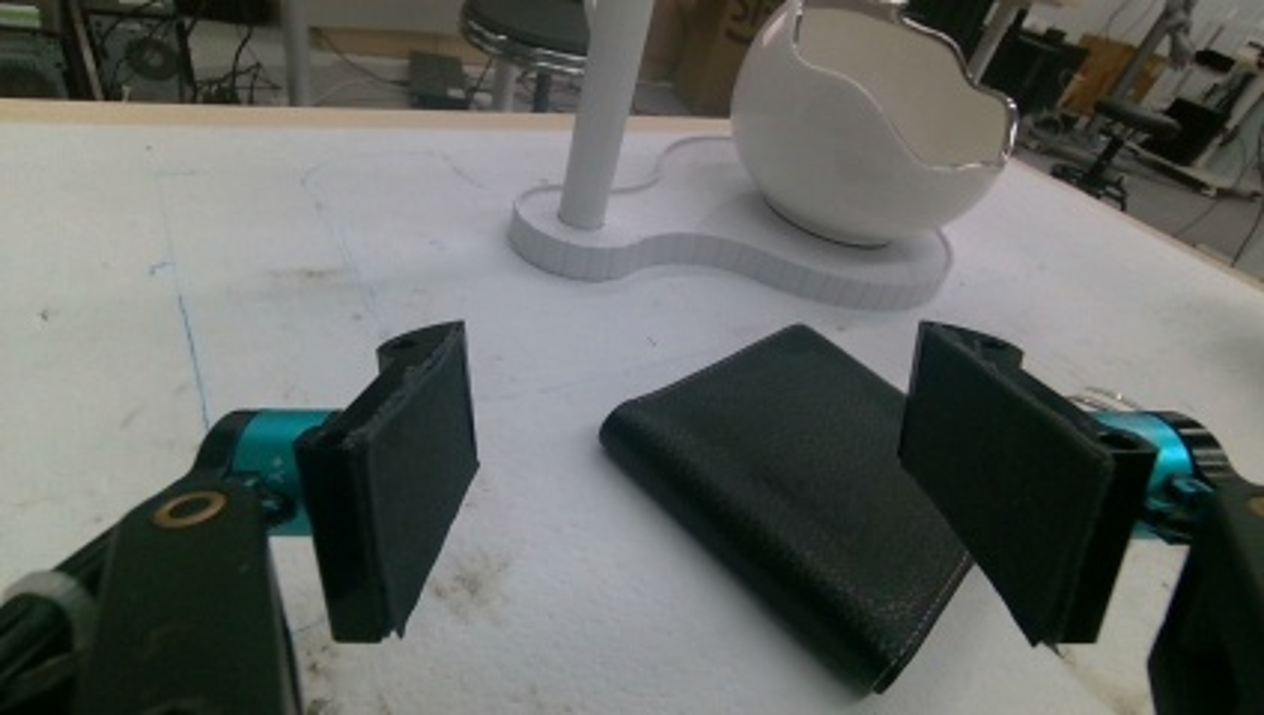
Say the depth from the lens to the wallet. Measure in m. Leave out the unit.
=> 0.184
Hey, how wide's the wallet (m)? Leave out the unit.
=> 0.095
